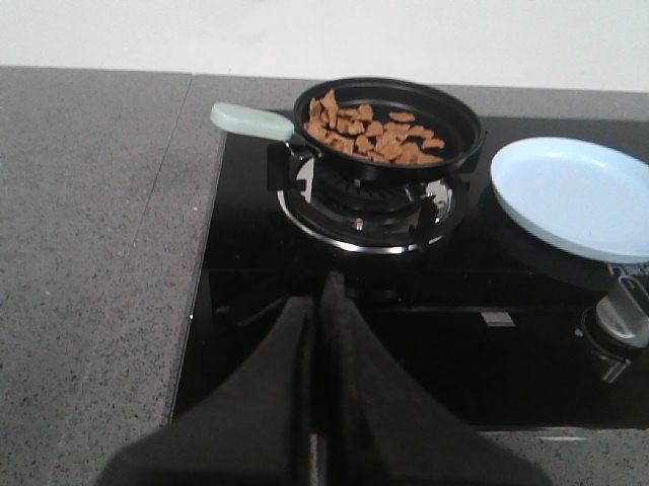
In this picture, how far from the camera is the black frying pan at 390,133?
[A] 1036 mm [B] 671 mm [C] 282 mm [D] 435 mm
[D]
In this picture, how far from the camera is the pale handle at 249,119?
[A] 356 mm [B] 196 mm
[A]
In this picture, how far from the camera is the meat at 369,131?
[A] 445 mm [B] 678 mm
[A]
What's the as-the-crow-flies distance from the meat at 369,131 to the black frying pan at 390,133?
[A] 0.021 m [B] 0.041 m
[A]
